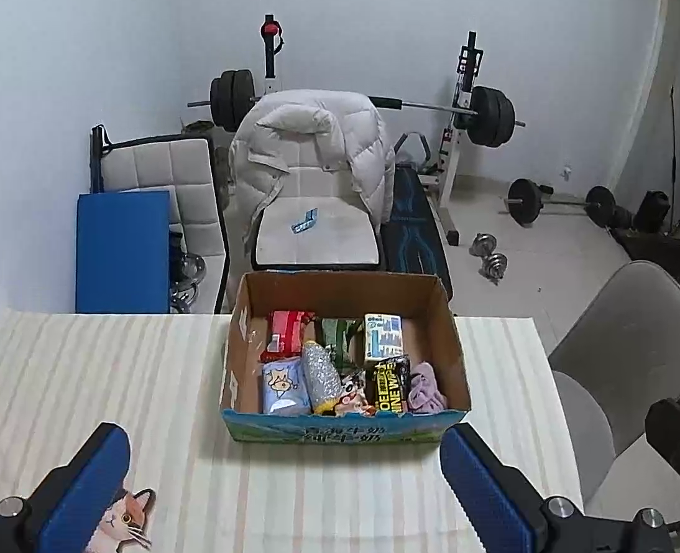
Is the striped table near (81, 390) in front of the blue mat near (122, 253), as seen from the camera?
yes
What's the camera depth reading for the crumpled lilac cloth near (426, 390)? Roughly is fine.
about 528 mm
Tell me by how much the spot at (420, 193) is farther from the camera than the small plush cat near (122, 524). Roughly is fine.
about 1528 mm
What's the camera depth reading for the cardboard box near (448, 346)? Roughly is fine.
about 557 mm
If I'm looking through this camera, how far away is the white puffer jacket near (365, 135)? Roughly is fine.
about 1281 mm
